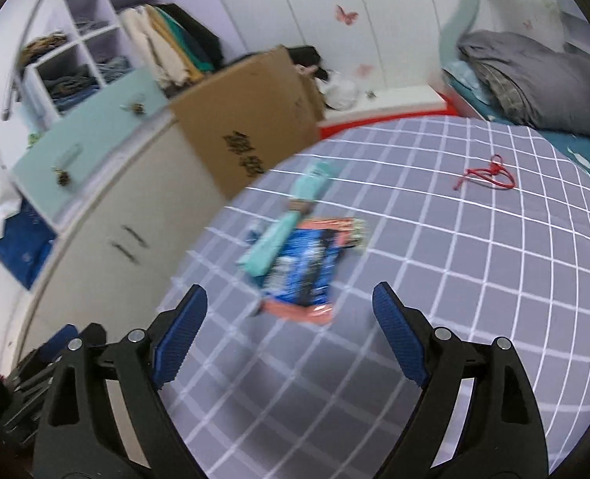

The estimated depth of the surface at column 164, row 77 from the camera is 76.2 cm.
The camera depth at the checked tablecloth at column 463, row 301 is 13.4 cm.
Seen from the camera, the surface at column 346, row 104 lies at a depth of 108.8 cm.
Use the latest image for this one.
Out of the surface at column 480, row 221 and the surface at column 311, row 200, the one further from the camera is the surface at column 311, row 200.
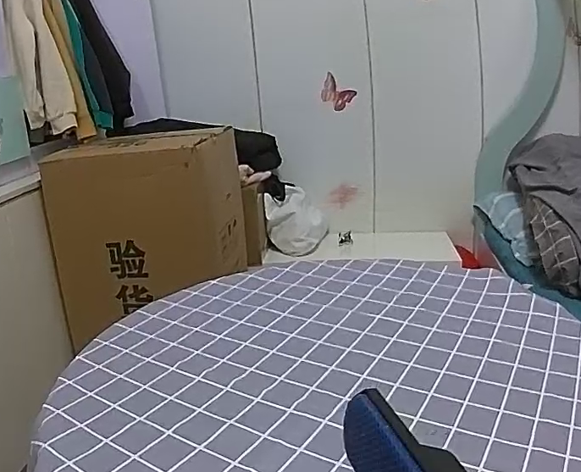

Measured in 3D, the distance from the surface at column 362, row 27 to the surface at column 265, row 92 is 41.9 cm.
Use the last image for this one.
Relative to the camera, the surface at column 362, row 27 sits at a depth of 169.8 cm.
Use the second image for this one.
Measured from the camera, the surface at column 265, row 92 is 180.2 cm away.
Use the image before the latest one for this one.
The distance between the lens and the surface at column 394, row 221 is 20.0 cm.
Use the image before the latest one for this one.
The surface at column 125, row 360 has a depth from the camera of 5.4 cm.
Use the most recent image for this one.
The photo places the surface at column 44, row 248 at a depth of 126.8 cm.
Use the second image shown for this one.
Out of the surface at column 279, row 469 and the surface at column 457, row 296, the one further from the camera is the surface at column 457, row 296.
